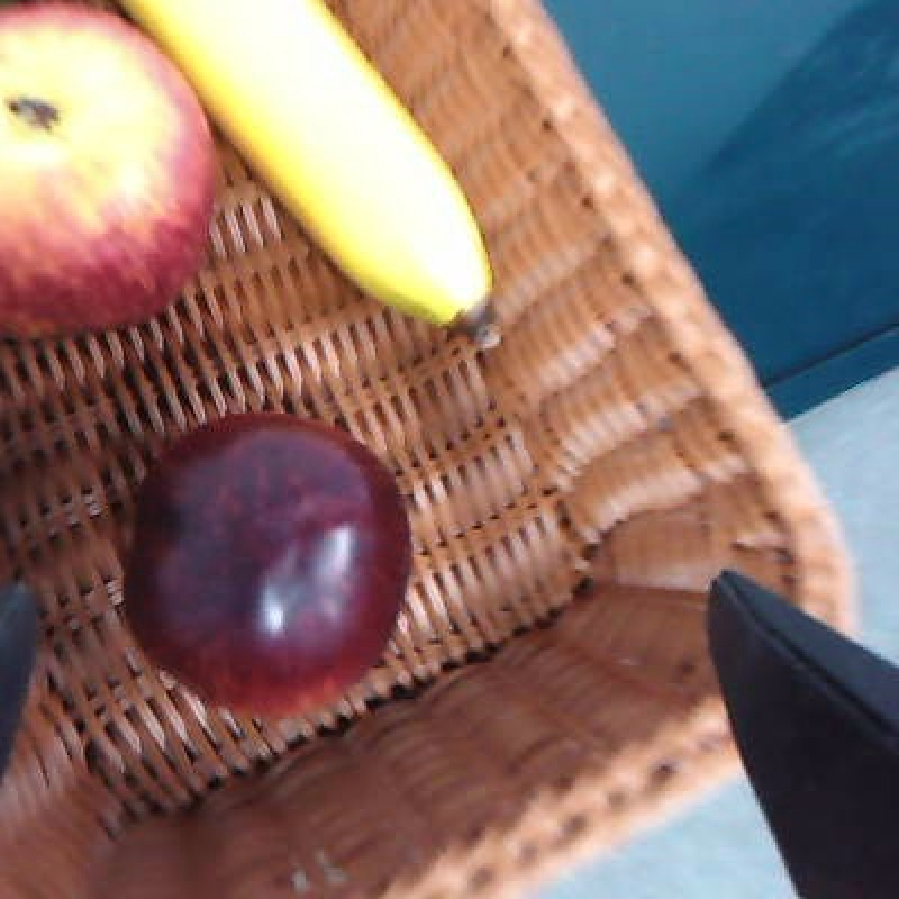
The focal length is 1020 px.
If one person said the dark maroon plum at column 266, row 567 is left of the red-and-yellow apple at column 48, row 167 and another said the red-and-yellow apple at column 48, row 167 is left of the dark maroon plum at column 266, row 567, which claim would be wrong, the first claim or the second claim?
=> The first claim.
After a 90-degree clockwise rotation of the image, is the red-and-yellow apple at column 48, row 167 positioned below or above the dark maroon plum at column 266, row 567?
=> Above.
